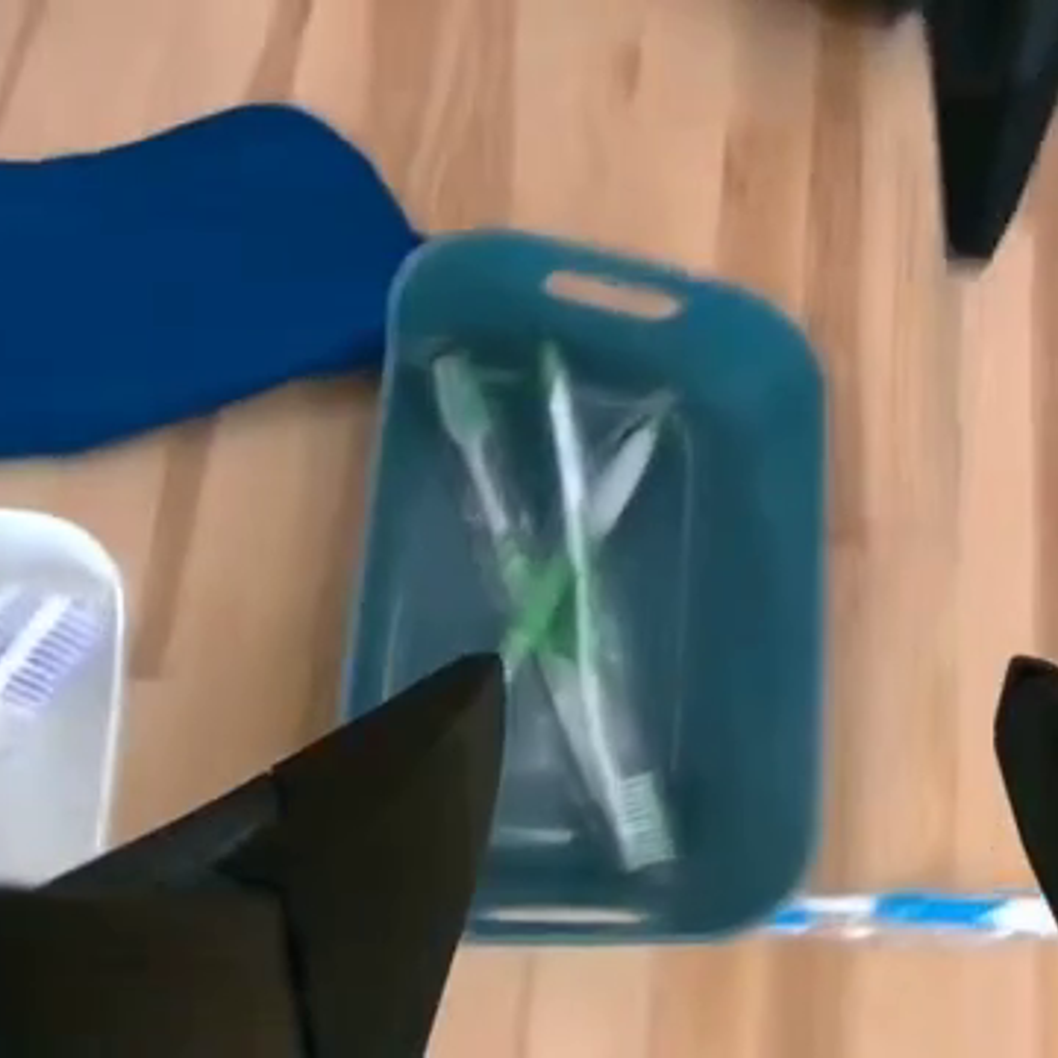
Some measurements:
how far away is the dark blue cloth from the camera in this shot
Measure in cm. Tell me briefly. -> Roughly 30.2 cm from the viewpoint.
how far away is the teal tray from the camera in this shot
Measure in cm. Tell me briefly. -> Roughly 34.0 cm from the viewpoint.
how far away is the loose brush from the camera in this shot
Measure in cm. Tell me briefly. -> Roughly 37.8 cm from the viewpoint.
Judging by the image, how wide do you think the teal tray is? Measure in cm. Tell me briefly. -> Best guess: 15.4 cm.
